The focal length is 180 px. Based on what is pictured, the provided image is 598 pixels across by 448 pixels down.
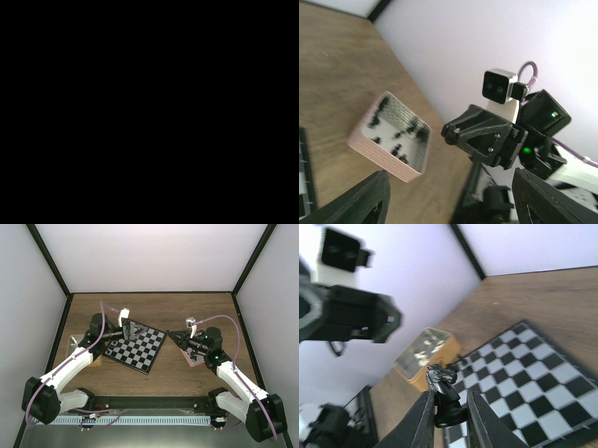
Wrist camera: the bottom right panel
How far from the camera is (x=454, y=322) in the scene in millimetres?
703

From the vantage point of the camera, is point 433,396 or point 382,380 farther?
point 382,380

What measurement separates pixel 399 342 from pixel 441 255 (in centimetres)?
42.1

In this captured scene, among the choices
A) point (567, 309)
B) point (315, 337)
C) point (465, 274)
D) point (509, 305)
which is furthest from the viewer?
point (465, 274)

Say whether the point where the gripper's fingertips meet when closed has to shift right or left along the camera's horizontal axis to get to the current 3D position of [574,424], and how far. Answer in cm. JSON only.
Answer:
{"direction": "right", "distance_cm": 17.0}

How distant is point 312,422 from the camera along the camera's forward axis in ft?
1.300

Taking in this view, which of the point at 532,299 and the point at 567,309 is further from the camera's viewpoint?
the point at 532,299

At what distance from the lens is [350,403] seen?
2.329 feet

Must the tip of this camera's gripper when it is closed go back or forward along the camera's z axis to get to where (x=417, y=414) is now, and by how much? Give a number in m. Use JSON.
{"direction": "back", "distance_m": 0.027}

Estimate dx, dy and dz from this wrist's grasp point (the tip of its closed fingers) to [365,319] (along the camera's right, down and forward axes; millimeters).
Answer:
(-113, -56, 152)

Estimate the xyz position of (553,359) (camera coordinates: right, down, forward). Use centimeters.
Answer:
(19.4, 4.3, 33.1)

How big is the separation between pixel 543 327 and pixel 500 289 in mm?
299

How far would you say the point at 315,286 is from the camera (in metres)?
0.163

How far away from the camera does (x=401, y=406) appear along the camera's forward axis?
52.2 centimetres

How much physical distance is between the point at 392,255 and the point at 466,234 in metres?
0.330

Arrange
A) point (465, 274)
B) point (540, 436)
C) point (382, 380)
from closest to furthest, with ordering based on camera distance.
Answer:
1. point (540, 436)
2. point (382, 380)
3. point (465, 274)

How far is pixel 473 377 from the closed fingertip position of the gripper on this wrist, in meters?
0.329

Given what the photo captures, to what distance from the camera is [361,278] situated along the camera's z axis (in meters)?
0.670

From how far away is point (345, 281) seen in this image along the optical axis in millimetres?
226

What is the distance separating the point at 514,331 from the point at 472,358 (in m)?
0.120

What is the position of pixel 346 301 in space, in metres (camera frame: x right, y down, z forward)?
(-0.123, -0.042, 0.220)

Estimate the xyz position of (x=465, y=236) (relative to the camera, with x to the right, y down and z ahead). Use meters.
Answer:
(0.077, -0.437, 0.797)

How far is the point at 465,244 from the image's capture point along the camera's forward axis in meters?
0.811

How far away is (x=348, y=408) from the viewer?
0.689 meters

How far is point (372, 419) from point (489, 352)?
0.409m

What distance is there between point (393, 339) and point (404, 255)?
1.127ft

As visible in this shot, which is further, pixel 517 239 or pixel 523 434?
pixel 517 239
